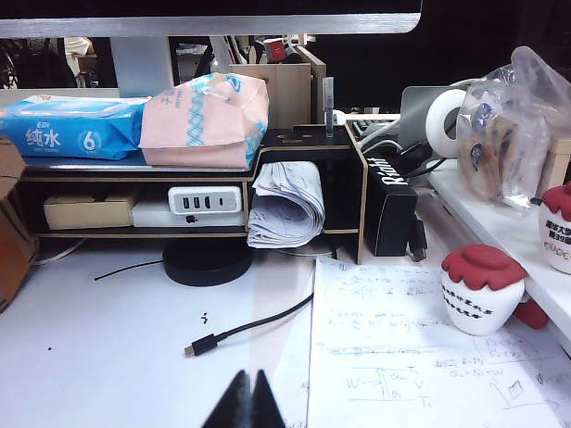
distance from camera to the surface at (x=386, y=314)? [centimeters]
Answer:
About 40 centimeters from the camera.
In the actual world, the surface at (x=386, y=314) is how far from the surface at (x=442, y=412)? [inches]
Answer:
Estimated: 4 inches.
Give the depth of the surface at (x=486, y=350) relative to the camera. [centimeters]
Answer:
Depth: 35 centimeters.
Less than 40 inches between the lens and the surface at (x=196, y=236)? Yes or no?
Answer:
yes
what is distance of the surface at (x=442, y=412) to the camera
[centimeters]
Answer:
I'd say 30 centimeters.
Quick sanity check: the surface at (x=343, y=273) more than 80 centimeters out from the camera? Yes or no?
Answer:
no
